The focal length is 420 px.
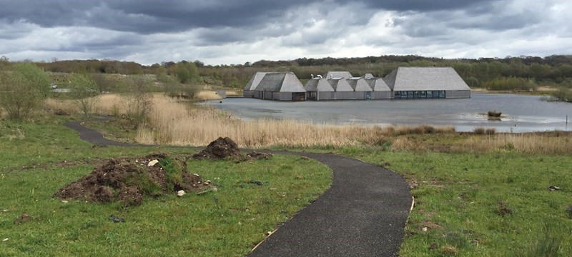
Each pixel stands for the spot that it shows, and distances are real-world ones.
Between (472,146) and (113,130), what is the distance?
2210 cm

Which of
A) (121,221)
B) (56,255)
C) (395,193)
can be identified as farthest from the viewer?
(395,193)

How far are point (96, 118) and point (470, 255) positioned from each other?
3484 cm

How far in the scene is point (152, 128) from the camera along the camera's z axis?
29.2 meters

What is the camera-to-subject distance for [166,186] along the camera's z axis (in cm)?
910

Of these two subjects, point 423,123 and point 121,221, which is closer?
point 121,221

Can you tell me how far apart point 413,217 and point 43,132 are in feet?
70.1

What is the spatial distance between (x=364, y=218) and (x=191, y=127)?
16930mm

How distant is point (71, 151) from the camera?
635 inches

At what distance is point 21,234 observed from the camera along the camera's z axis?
20.0 feet

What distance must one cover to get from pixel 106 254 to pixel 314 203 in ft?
13.7

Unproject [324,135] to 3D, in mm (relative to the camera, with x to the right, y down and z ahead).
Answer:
(1959, 384, 21672)

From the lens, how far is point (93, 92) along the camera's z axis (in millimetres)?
33812

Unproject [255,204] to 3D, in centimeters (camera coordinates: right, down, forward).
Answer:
(-60, 150, 832)

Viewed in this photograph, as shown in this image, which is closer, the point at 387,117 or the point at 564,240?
the point at 564,240

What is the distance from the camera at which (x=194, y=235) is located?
6465 mm

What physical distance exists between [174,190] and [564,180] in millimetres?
9645

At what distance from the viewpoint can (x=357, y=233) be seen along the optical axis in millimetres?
6641

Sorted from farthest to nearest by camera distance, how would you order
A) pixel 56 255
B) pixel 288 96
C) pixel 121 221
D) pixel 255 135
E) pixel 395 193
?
pixel 288 96
pixel 255 135
pixel 395 193
pixel 121 221
pixel 56 255

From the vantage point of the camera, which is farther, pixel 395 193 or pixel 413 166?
pixel 413 166

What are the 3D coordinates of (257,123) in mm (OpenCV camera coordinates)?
(-1688, -271, 24672)

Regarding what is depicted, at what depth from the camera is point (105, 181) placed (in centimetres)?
870

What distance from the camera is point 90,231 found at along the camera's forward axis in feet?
21.2
